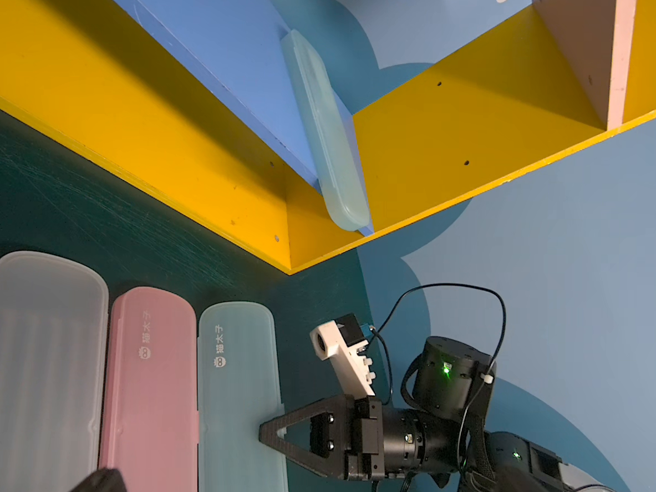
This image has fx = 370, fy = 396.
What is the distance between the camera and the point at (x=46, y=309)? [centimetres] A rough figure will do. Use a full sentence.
The range from the camera to the point at (x=46, y=309) is 24 centimetres.
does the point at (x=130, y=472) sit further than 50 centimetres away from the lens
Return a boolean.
false
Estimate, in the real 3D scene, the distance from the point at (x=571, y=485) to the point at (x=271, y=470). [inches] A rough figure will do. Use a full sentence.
A string stretched from the point at (x=571, y=485) to the point at (x=271, y=470) would measure 10 inches.
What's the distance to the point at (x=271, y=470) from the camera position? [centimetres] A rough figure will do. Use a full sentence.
The camera is separated from the point at (x=271, y=470) by 34 centimetres.
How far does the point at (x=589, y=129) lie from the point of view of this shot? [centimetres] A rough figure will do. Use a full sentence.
Seen from the camera, the point at (x=589, y=129) lies at a depth of 39 centimetres.
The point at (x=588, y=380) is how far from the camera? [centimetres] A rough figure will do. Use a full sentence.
The distance from the camera to the point at (x=588, y=380) is 64 centimetres.
